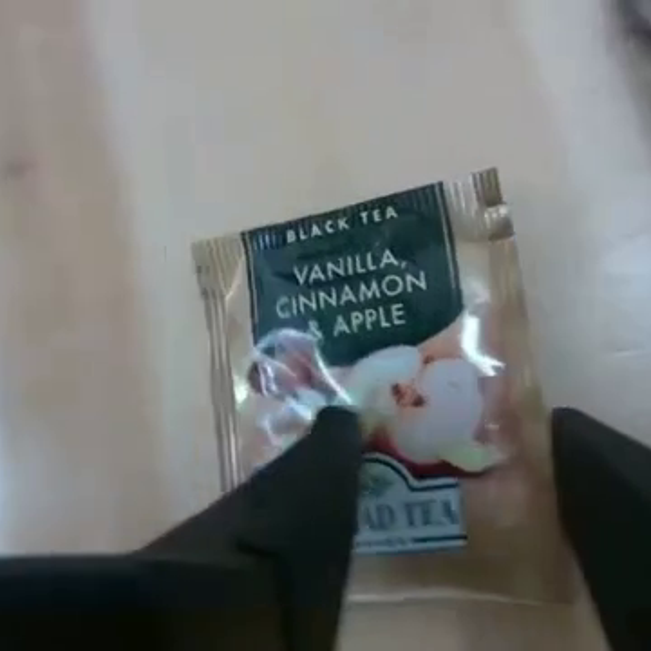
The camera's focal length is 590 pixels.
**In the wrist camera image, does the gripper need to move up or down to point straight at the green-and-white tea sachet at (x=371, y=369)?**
up

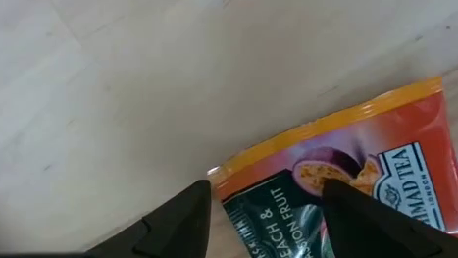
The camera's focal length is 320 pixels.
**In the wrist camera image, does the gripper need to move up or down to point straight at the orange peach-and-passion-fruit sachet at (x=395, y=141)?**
up

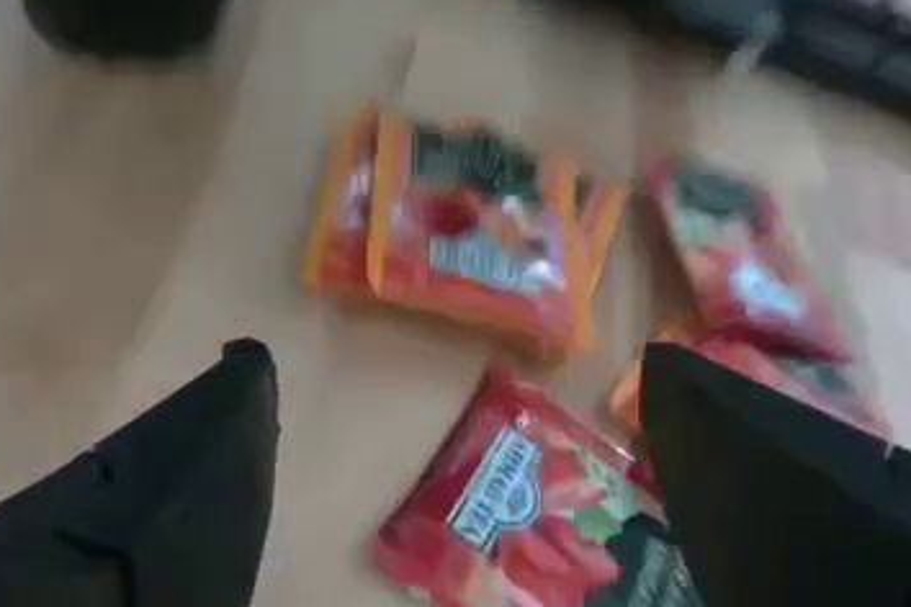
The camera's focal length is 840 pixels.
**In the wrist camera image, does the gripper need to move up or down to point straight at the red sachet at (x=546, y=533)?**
down

